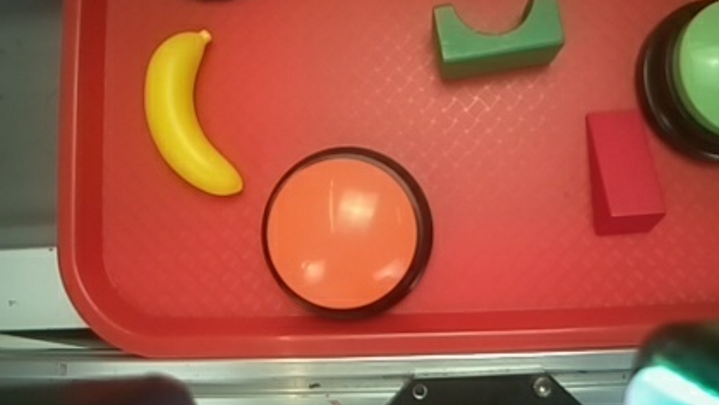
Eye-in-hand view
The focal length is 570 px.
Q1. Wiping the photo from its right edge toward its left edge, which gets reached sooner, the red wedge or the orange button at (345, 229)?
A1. The red wedge

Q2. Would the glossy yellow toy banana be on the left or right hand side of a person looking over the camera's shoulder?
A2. Left

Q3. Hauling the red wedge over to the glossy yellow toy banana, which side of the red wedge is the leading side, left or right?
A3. Left

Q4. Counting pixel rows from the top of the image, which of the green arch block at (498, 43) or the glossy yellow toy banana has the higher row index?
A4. The glossy yellow toy banana

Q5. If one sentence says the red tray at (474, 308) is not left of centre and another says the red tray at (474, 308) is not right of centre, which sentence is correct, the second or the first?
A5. The first

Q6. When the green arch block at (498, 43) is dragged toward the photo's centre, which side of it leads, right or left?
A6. Left

